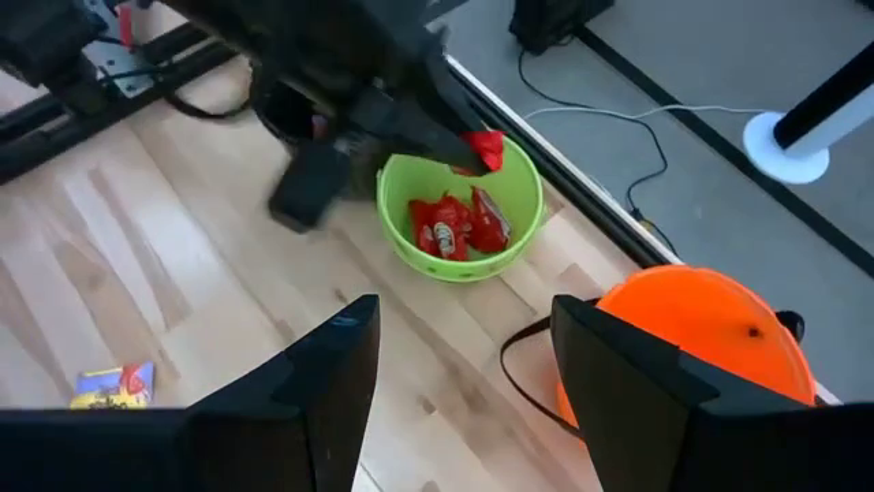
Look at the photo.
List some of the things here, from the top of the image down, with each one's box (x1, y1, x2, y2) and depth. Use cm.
white round stand base: [743, 112, 829, 184]; 158.0 cm
orange plastic bucket: [597, 265, 815, 406]; 39.0 cm
yellow and blue packet: [71, 362, 154, 409]; 43.6 cm

